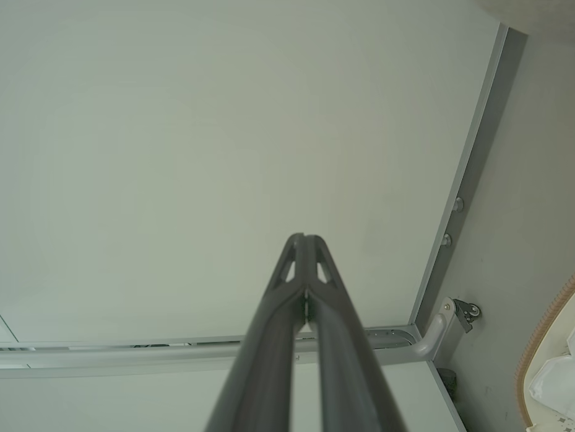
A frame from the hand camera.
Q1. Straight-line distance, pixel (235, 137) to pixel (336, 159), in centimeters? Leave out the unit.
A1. 21.5

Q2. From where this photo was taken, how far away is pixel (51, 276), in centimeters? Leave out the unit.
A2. 76.4

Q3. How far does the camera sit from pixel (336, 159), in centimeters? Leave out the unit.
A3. 64.7

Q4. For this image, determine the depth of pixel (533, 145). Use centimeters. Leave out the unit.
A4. 55.2

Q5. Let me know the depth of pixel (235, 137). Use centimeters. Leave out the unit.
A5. 61.6

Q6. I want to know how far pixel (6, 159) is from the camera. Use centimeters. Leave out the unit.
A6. 61.4

